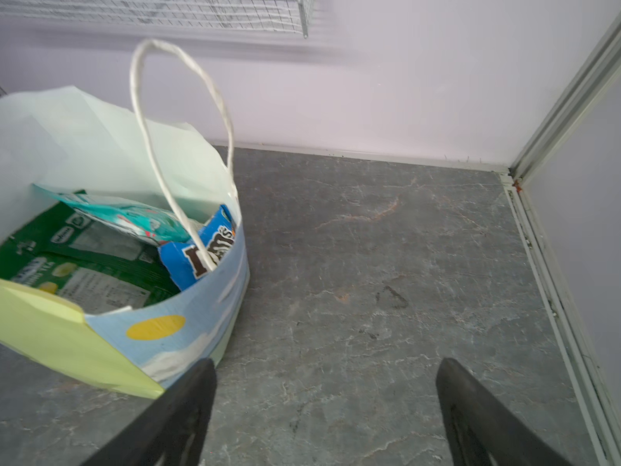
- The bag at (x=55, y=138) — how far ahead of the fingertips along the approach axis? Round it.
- 7 inches.
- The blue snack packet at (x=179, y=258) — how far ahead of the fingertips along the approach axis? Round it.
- 5 inches.
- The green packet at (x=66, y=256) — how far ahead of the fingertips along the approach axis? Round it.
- 6 inches.
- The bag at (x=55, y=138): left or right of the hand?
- Left.
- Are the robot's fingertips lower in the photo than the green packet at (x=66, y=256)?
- Yes.
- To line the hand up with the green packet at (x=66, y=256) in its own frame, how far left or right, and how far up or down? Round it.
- Left: 10 inches / down: 2 inches.
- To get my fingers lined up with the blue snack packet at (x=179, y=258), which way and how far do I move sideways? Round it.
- Left: 5 inches.
